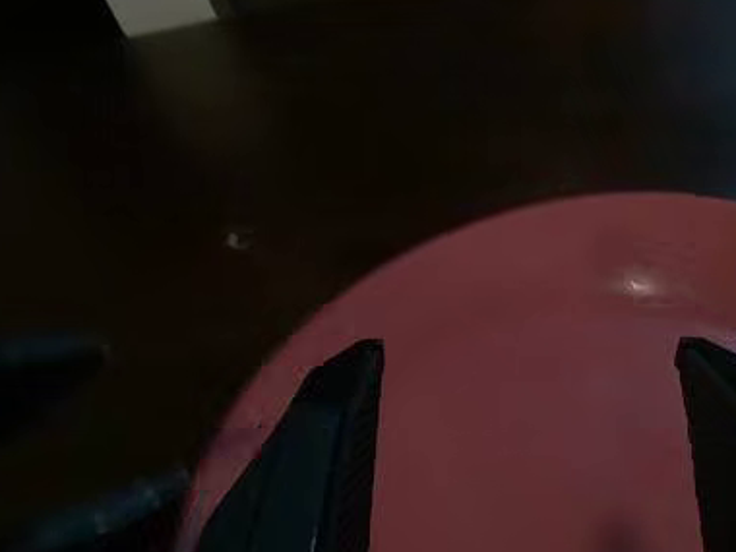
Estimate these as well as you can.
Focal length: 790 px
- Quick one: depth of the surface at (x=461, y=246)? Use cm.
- About 25.6 centimeters from the camera.
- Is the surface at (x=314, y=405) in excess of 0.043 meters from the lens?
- Yes
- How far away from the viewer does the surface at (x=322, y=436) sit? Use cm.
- 8.1 centimeters or so.
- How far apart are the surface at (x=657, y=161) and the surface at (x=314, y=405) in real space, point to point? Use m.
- Approximately 0.260 meters.
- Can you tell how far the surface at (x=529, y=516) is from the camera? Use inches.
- The surface at (x=529, y=516) sits about 7.6 inches away.
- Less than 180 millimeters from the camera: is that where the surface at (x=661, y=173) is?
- No
